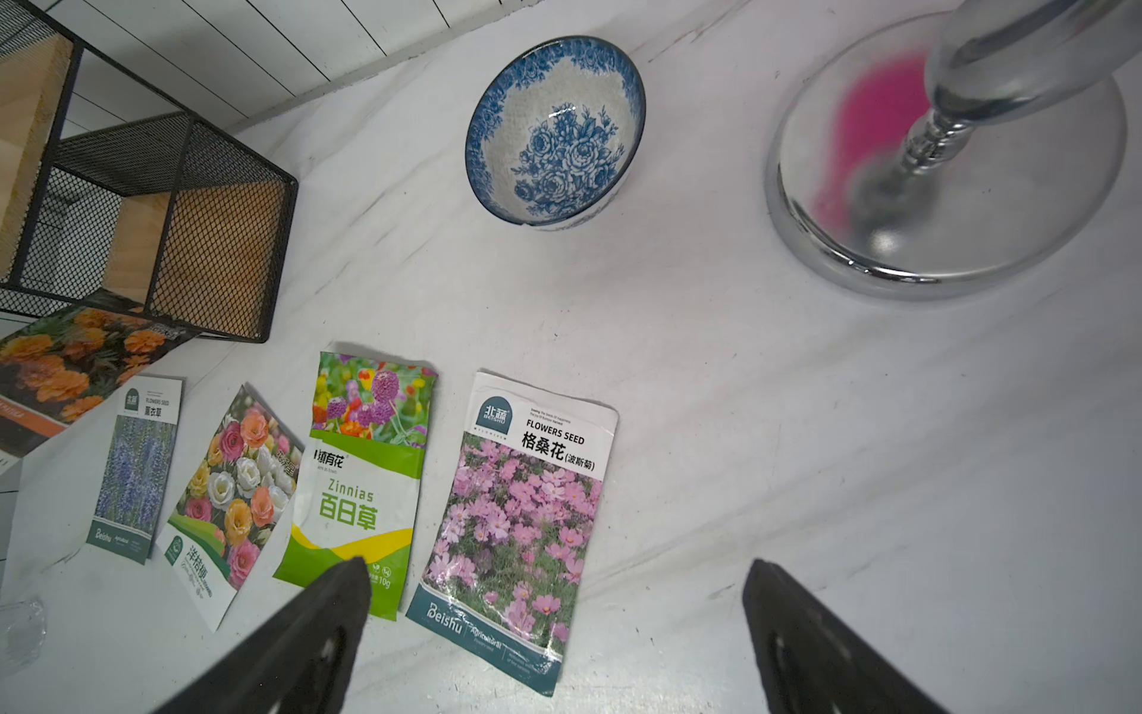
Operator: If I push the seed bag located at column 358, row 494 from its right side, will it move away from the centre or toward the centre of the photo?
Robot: away from the centre
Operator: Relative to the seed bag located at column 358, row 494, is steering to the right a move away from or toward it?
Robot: away from
